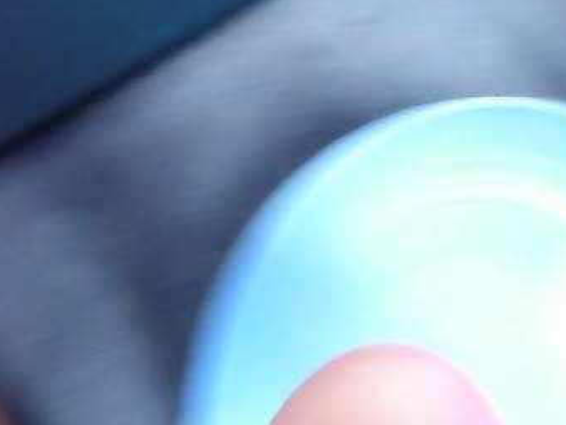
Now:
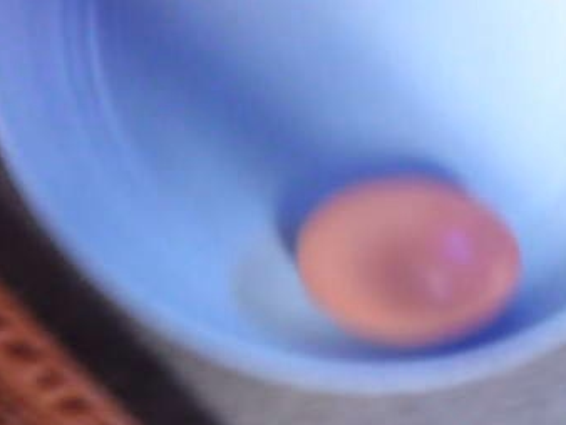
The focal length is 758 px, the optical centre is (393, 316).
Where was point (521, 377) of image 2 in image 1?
out of view
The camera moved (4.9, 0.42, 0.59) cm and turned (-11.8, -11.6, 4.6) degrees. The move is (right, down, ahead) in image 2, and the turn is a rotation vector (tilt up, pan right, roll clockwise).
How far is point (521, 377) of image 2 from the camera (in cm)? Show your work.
In image 1: out of view, so can't triangulate
Depth ~ 28.9 cm
